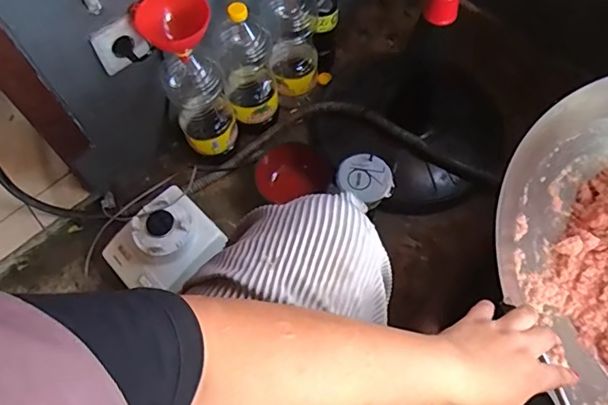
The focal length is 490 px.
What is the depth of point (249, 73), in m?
0.83
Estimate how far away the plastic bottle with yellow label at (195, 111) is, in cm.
86.8
